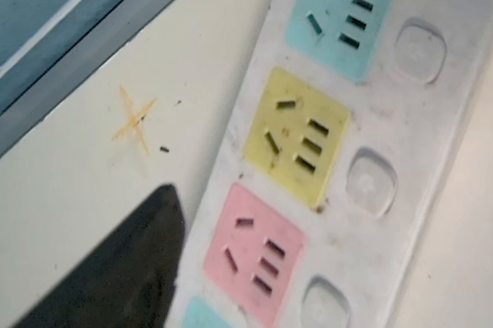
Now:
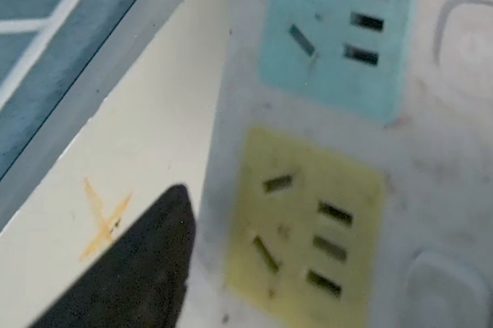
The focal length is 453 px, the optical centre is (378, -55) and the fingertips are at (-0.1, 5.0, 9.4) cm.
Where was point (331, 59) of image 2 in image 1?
[331, 39]
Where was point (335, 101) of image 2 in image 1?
[329, 64]
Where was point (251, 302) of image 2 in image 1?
[259, 168]
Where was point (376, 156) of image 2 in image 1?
[348, 99]
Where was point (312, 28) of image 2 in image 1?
[322, 18]
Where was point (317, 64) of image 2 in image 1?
[322, 40]
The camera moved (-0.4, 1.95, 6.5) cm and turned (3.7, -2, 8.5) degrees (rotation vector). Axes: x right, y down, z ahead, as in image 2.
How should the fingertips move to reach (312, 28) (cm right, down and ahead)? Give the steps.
Same point in image 1: (322, 18)
Lens distortion: small, but non-square pixels can throw off triangulation
Depth by eye ≈ 8.5 cm
Right of the camera = (x - centre x) * depth / focal length = (312 - 378) * 8.5 / 453 = -1.2 cm
Down from the camera = (y - centre y) * depth / focal length = (28 - (-55)) * 8.5 / 453 = 1.6 cm
Offset = (right, down, depth) - fingertips = (-1.2, 1.6, 8.5) - (-0.1, 5.0, 9.4) = (-1.1, -3.4, -0.9) cm
Between the fingers? no
